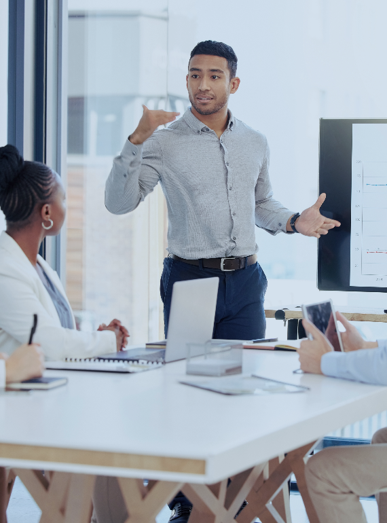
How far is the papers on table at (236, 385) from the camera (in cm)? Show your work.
Edge pixels: (187, 385), (298, 385)
True size: about 30.2 cm
Size in pixels = 298 - 187 = 111 px
Focal length: about 1570 px
Distance from the camera = focal length * true size / size in pixels = 1570 * 30.2 / 111 = 427.2 cm
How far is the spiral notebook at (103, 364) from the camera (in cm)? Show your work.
Edge pixels: (45, 362), (159, 367)
True size: about 32.3 cm
Size in pixels = sqrt((159 - 45)^2 + (367 - 362)^2) = 114 px
Distance from the camera = focal length * true size / size in pixels = 1570 * 32.3 / 114 = 444.8 cm
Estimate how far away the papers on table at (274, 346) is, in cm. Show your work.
Edge pixels: (243, 345), (298, 345)
True size: about 16.8 cm
Size in pixels = 298 - 243 = 55 px
Distance from the camera = focal length * true size / size in pixels = 1570 * 16.8 / 55 = 479.6 cm
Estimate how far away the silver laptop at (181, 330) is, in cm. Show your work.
Edge pixels: (101, 356), (218, 278)
True size: about 40.2 cm
Size in pixels = sqrt((218 - 101)^2 + (356 - 278)^2) = 141 px
Distance from the camera = focal length * true size / size in pixels = 1570 * 40.2 / 141 = 447.6 cm
